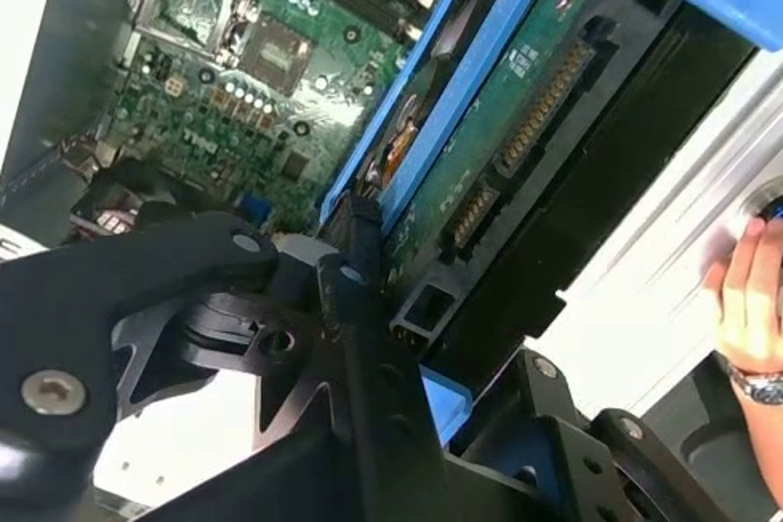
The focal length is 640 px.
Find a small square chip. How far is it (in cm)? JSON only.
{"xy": [277, 55], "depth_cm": 43.2}
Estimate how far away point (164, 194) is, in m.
0.41
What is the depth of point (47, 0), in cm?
29.0
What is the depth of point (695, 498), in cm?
10.4
